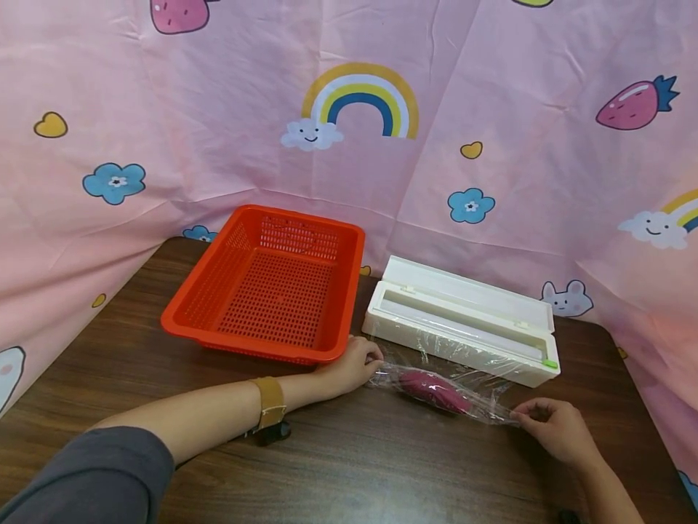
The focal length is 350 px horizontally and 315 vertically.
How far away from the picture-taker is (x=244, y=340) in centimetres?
49.6

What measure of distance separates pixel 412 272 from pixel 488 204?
197 millimetres

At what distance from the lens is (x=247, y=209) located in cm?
72.2

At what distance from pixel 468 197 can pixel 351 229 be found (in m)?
0.244

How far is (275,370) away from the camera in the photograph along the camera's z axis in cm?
58.7

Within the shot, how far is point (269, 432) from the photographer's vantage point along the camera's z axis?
469 millimetres

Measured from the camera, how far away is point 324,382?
484 millimetres

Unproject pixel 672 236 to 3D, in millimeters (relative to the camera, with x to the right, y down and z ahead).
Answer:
(531, -47, 559)

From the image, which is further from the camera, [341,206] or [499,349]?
[341,206]

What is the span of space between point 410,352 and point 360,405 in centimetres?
13.1

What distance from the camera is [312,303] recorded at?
695 mm

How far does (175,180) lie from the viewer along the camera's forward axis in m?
0.592

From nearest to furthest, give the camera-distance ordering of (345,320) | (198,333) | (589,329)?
(198,333)
(345,320)
(589,329)

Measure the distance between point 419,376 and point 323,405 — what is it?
0.528ft

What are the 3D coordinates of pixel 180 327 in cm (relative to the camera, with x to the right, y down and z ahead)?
(-23.4, 10.1, 49.4)

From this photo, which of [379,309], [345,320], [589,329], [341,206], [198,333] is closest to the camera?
[198,333]

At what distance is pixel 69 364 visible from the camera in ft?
1.772

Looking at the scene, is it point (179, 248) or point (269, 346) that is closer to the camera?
point (269, 346)

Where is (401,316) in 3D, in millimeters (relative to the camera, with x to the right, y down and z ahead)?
(92, 106, 611)

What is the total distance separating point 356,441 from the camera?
1.695ft

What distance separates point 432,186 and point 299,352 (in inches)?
15.07

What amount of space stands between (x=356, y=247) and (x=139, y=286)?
0.412 metres

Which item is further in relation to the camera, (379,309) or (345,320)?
(379,309)
